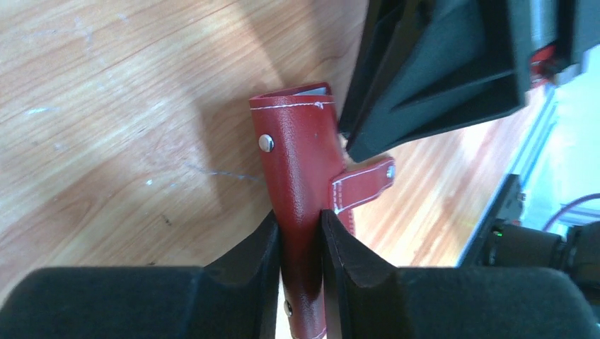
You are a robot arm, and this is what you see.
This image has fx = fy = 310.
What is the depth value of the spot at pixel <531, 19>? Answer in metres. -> ~0.100 m
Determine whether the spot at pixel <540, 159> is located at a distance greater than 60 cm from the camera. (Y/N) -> N
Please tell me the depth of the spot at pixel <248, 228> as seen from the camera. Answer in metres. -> ~0.150 m
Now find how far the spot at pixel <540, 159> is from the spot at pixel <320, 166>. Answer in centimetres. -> ~50.0 cm
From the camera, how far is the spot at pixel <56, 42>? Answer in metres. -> ~0.096 m
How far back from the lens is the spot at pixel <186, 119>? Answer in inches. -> ~4.9 in
